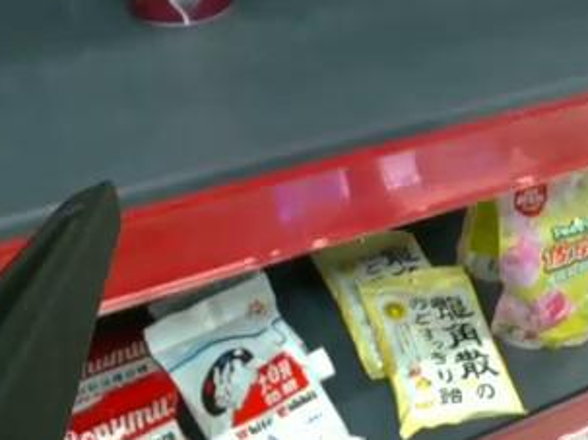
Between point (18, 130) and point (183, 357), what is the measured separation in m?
0.377

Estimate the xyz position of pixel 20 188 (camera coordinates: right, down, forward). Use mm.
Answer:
(-120, -13, 284)

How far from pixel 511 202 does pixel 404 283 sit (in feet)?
0.570

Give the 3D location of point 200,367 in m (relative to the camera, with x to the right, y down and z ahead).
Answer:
(-0.094, 0.149, 0.640)

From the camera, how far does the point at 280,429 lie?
611 millimetres

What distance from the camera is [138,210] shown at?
10.75 inches

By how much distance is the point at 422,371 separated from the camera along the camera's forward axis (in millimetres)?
655

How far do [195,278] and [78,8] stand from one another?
0.750ft

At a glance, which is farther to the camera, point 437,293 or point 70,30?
point 437,293

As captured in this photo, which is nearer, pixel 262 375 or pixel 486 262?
pixel 262 375

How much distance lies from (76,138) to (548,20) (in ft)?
0.919

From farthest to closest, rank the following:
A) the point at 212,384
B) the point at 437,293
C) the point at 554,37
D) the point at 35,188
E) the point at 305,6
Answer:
1. the point at 437,293
2. the point at 212,384
3. the point at 305,6
4. the point at 554,37
5. the point at 35,188

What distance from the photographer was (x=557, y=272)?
64.3cm

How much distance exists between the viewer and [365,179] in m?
0.298

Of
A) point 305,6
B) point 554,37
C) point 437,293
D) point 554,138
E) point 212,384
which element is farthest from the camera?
point 437,293

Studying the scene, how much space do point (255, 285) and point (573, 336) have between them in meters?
0.357

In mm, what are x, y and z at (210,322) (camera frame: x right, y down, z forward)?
(-88, 110, 673)

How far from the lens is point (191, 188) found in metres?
0.280

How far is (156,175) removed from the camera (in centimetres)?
28.4

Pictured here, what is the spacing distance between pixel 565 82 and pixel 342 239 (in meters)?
0.146

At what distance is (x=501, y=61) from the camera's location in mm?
347

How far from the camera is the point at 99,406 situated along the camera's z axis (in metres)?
0.627
